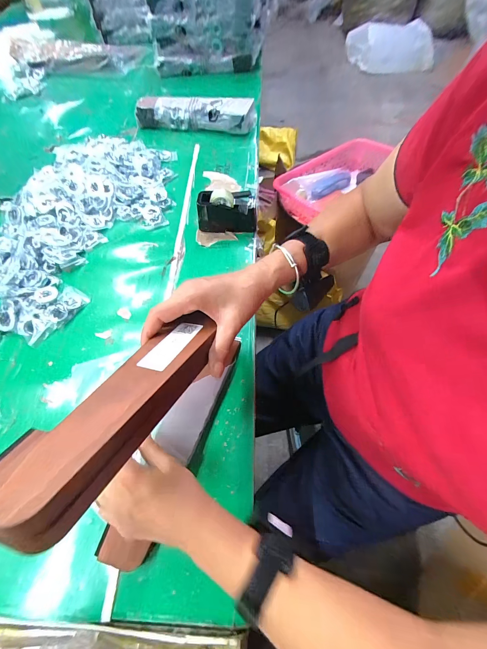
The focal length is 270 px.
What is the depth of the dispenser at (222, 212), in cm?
53.5
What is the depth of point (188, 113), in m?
0.69
